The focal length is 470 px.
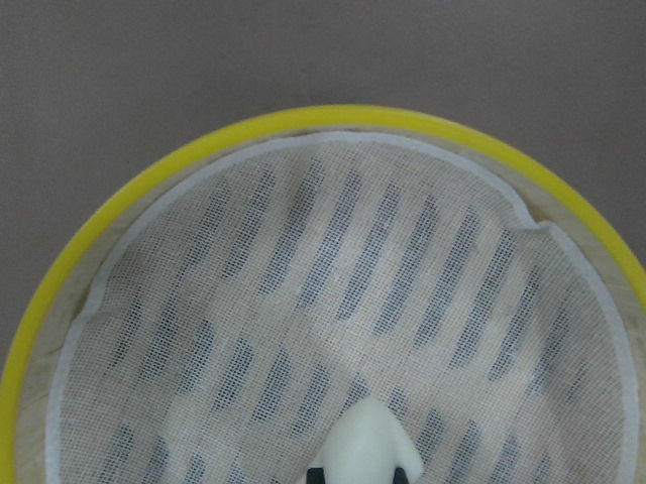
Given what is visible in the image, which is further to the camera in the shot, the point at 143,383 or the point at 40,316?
the point at 143,383

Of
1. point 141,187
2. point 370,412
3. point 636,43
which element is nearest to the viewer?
point 141,187

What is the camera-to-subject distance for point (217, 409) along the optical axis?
0.593 ft

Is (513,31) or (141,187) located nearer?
(141,187)

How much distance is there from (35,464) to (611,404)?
7.94 inches

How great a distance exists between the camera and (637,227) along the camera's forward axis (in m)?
0.200

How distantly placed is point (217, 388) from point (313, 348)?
0.040 metres

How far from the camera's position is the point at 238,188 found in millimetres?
172

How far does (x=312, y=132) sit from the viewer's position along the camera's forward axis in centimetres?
15.5

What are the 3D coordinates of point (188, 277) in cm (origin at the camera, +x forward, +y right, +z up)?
(17.8, -5.1, -1.3)

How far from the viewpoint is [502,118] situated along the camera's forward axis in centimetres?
20.0

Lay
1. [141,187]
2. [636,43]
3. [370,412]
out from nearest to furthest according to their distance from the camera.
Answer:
[141,187] → [370,412] → [636,43]

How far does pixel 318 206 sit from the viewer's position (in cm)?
17.7

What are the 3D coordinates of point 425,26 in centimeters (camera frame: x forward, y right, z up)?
(19.9, 4.4, 9.3)

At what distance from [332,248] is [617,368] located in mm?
111

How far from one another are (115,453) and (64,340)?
5.0 cm

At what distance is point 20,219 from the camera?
0.204 meters

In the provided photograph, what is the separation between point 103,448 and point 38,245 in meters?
0.092

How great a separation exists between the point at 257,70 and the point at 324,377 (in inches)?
5.16

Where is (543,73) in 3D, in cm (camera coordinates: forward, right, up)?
(19.9, 9.4, 7.3)

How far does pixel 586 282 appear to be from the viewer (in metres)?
0.167

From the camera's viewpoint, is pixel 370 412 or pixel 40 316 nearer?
pixel 40 316

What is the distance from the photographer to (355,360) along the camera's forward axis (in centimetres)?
18.1
